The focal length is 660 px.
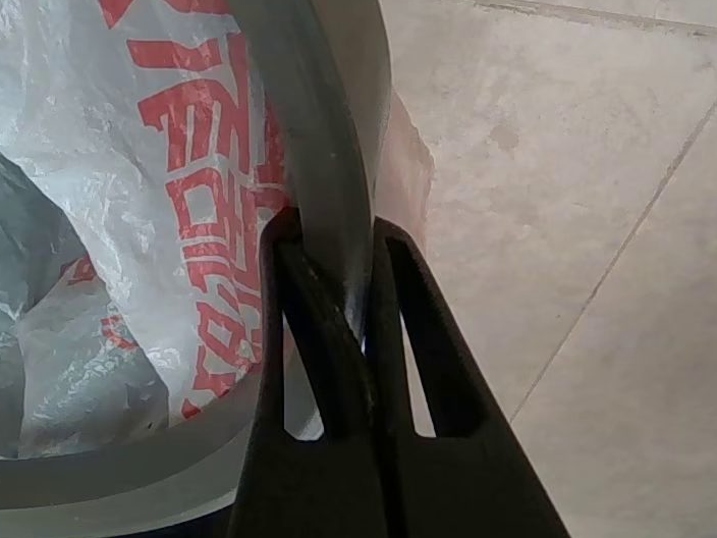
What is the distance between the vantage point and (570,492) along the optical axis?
78.7 cm

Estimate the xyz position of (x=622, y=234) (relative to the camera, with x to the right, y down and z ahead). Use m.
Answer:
(0.189, -0.025, 0.492)

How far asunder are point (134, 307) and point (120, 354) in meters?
0.034

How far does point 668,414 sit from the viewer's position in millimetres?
663

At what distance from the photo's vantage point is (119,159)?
0.464 feet

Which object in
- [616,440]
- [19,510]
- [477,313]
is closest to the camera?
[19,510]

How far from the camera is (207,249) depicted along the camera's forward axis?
14.7 cm

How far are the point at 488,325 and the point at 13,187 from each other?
443 mm

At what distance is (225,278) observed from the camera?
14.9 cm

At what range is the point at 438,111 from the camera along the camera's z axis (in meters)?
0.411

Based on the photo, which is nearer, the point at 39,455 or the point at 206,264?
the point at 206,264

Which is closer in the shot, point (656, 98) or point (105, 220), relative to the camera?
point (105, 220)

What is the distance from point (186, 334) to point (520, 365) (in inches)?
19.31

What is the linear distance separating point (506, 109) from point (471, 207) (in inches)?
3.22

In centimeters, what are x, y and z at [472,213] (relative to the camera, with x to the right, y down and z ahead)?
(7.9, -3.9, 47.5)

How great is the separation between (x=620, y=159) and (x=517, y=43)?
4.57 inches

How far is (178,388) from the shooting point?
0.171 metres

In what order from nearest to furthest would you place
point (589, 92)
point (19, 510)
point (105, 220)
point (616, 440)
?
1. point (105, 220)
2. point (19, 510)
3. point (589, 92)
4. point (616, 440)

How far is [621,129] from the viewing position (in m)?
0.426

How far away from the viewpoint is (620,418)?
67.1 centimetres

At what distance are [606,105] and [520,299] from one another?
18.1cm

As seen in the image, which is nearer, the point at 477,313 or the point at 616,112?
the point at 616,112

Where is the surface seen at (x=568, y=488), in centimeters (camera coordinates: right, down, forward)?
(24.0, 25.3, 78.3)
